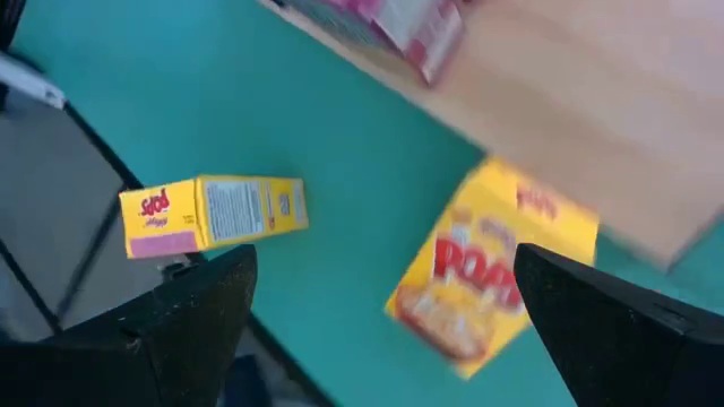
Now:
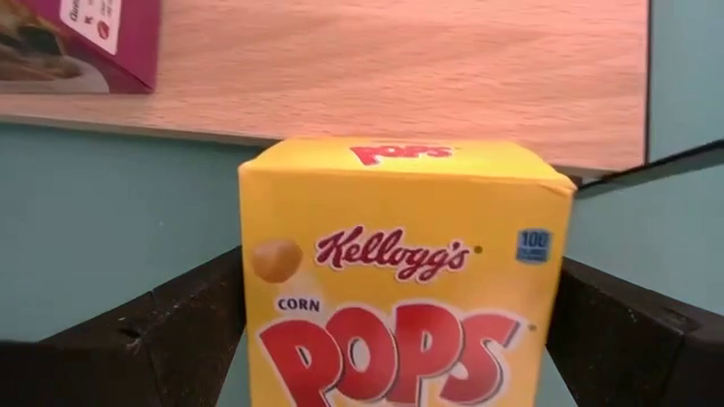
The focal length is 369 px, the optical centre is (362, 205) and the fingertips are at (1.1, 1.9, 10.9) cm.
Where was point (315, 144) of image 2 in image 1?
[505, 175]
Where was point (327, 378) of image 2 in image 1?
[453, 264]
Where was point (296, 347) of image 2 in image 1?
[448, 248]
